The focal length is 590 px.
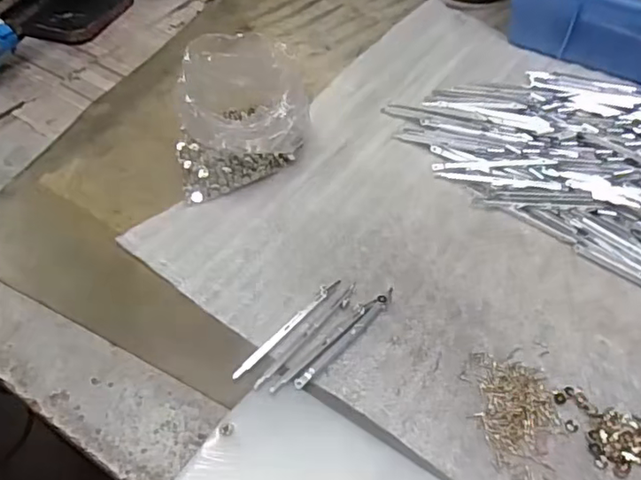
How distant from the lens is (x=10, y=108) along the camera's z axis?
0.485 m

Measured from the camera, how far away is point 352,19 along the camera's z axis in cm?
57.7

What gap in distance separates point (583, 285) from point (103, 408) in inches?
12.20

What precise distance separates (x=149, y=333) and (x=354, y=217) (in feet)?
0.528

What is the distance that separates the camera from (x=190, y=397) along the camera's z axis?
0.338 m

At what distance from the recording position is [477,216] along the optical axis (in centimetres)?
42.7

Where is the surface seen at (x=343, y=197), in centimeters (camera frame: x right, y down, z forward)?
(1.7, -3.1, 43.3)

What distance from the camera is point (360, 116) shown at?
0.488 meters

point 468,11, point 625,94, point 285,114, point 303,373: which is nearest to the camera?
point 303,373

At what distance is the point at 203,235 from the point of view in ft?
1.339

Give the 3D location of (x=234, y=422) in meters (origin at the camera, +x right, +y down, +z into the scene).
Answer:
(-0.047, 0.100, 0.322)

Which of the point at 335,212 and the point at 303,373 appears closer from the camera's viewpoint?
the point at 303,373

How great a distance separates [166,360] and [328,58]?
12.43 inches

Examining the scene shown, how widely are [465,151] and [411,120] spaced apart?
0.188 ft

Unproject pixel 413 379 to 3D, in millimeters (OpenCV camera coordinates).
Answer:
(55, 82, 347)

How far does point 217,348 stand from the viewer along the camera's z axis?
1.164 feet

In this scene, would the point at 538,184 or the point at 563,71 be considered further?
the point at 563,71

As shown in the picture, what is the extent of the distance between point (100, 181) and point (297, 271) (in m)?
0.173

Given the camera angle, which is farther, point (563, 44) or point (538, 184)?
point (563, 44)

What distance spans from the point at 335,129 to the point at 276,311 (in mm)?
172

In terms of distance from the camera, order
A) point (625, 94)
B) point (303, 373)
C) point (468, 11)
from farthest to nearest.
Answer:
point (468, 11), point (625, 94), point (303, 373)

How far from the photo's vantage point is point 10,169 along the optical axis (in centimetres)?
44.6

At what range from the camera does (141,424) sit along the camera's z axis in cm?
32.7
